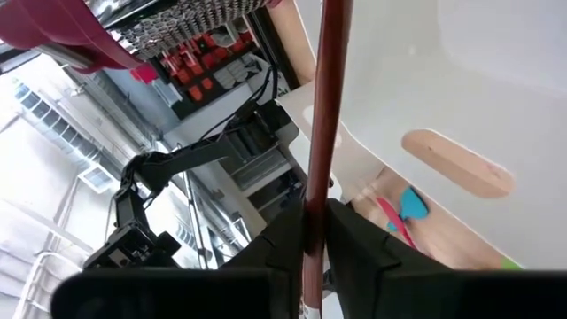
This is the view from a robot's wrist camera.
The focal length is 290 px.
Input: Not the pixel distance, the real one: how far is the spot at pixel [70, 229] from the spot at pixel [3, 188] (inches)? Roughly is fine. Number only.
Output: 28
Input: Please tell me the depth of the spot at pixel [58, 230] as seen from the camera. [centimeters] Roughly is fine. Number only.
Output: 276
